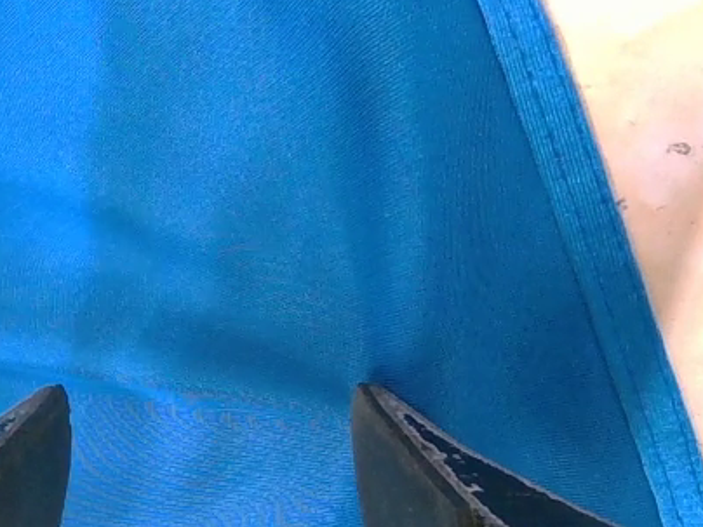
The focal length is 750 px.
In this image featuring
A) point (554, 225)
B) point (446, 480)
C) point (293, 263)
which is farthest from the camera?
point (293, 263)

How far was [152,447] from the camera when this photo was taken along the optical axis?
176 mm

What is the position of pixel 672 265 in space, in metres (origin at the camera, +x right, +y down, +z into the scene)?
(0.049, 0.000, 0.126)

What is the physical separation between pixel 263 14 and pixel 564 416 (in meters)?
0.090

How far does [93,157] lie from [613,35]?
0.105 m

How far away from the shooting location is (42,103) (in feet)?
0.538

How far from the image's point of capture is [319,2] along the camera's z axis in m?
0.135

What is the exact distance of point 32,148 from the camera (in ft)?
0.550

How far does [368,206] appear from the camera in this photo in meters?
0.141

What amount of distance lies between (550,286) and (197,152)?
0.072m

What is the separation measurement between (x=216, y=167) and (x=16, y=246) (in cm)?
6.4

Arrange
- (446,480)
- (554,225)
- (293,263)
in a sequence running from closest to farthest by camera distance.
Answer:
(446,480)
(554,225)
(293,263)

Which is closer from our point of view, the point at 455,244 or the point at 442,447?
the point at 442,447

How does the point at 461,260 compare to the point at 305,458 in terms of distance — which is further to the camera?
the point at 305,458

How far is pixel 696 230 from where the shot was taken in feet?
0.407

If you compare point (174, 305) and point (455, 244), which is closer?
point (455, 244)

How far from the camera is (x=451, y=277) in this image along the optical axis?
139mm

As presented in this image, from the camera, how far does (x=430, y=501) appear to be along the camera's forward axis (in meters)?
0.098

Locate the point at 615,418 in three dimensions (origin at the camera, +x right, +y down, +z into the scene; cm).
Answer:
(4.4, 2.6, 13.4)

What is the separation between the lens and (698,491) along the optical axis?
0.434 feet

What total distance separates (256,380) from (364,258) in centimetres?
3.8

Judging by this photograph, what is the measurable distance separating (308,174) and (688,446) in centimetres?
7.9

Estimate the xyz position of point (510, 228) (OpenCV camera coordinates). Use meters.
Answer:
(0.026, -0.006, 0.133)
